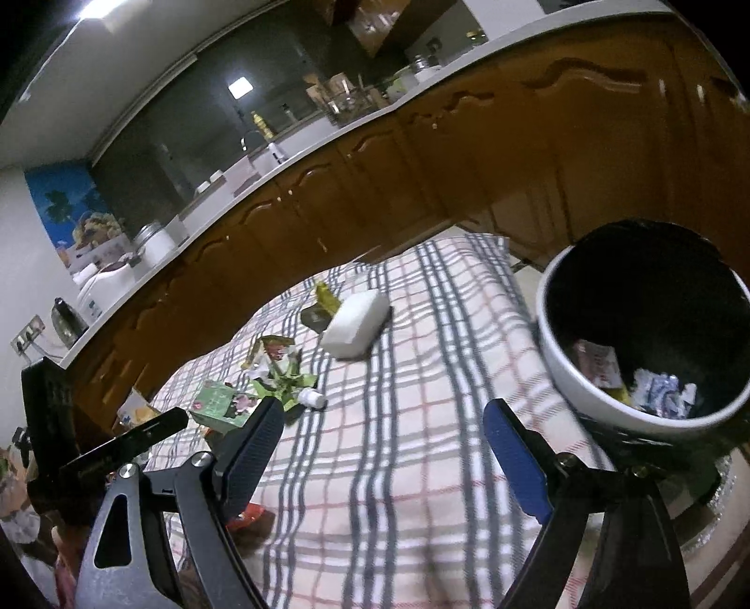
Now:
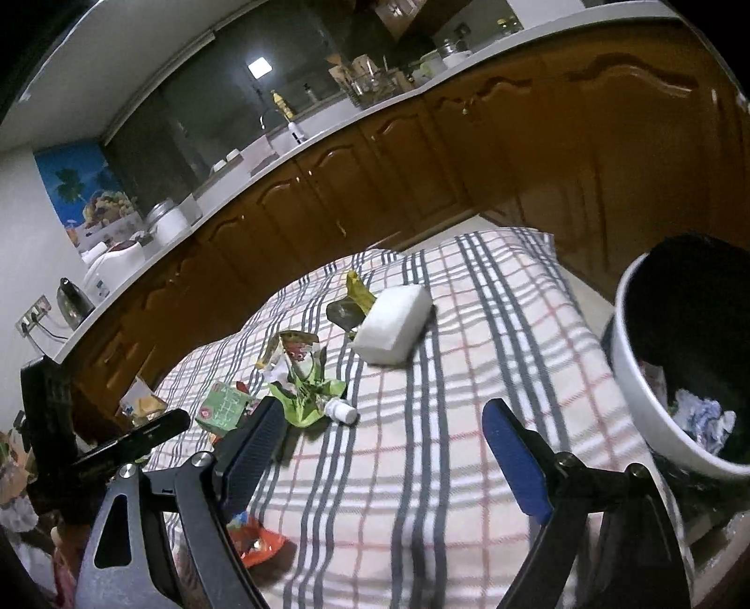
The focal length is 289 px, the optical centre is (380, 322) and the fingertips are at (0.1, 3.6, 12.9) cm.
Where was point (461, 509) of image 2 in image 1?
[406, 468]
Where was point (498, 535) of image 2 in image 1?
[436, 487]
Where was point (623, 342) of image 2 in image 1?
[541, 319]
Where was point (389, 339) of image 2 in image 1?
[350, 335]
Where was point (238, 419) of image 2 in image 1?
[226, 411]
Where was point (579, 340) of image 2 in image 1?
[507, 322]
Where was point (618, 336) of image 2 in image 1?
[538, 314]
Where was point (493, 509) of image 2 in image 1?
[432, 466]
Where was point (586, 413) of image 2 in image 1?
[510, 381]
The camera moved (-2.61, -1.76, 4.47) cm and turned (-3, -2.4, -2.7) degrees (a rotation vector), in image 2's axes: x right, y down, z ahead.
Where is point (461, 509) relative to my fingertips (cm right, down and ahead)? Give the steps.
Match in image 1: (406, 468)
Lens distortion: too large to triangulate
Depth by eye ~ 13.3 cm
Right of the camera ~ 4.5 cm
Down from the camera ~ 10.5 cm
Offset = (right, down, depth) - fingertips = (4.5, 10.5, 13.3) - (0.1, 3.6, 12.9) = (4.4, 6.9, 0.4) cm
Would the fingertips close on that exact spot? no
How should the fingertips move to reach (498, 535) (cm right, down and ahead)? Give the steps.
Match in image 1: (436, 487)
Lens distortion: too large to triangulate
Depth by eye ~ 11.1 cm
Right of the camera ~ 6.1 cm
Down from the camera ~ 11.1 cm
Offset = (right, down, depth) - fingertips = (6.1, 11.1, 11.1) - (0.1, 3.6, 12.9) = (6.0, 7.5, -1.8) cm
Would the fingertips close on that exact spot? no
